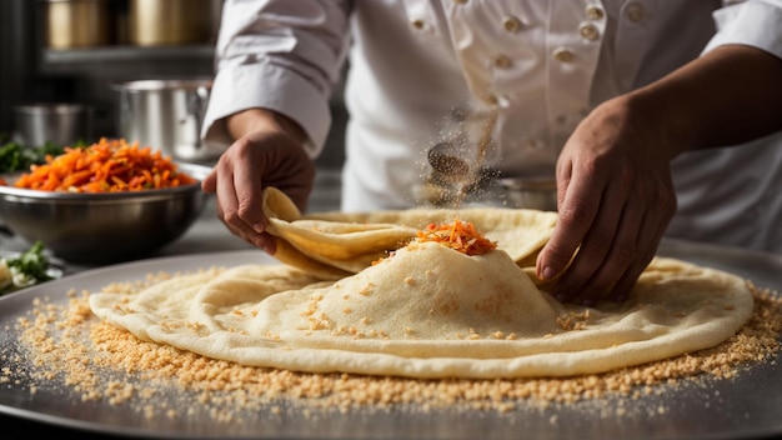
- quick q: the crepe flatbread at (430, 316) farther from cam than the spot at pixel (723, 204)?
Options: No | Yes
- No
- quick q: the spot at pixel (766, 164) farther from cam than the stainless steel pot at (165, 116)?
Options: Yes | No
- No
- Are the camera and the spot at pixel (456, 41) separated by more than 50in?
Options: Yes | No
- Yes
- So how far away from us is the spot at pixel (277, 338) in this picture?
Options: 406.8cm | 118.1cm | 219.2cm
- 118.1cm
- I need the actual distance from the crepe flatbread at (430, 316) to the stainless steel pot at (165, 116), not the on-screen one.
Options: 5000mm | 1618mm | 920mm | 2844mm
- 920mm
